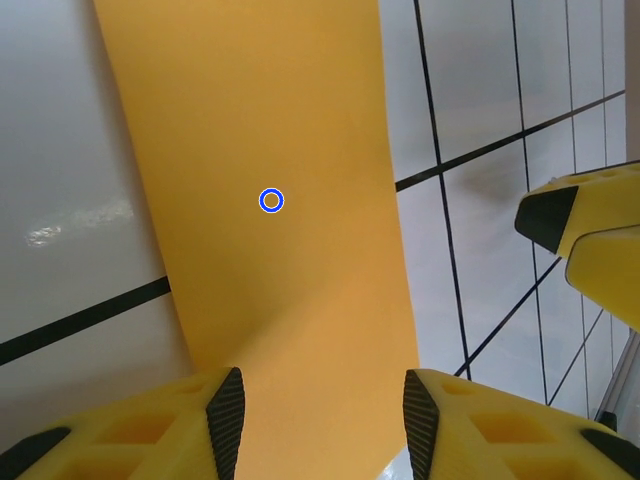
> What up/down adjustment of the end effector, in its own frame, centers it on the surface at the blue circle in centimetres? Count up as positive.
3.2
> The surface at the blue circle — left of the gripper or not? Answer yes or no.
Yes.
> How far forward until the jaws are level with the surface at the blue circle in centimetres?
3.9
